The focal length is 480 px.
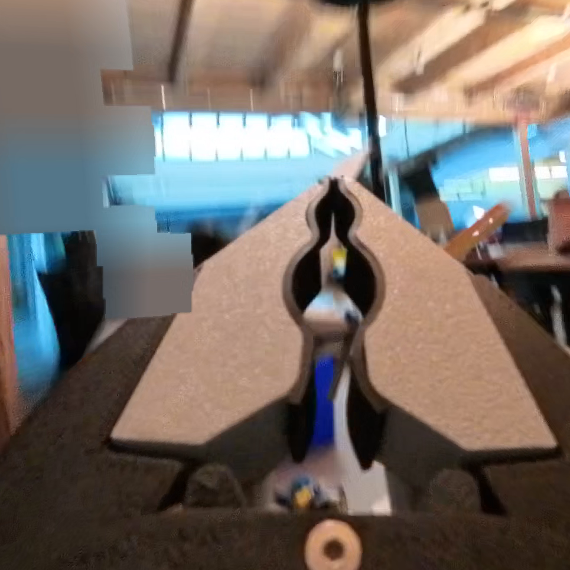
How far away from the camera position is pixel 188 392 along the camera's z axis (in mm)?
76

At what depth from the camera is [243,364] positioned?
0.259ft

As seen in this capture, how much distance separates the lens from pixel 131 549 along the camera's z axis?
0.185 ft

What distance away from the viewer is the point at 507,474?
0.062 meters

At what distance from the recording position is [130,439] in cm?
7.1

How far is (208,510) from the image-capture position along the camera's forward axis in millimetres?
61

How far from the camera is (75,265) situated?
2304 mm

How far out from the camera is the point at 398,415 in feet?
0.231
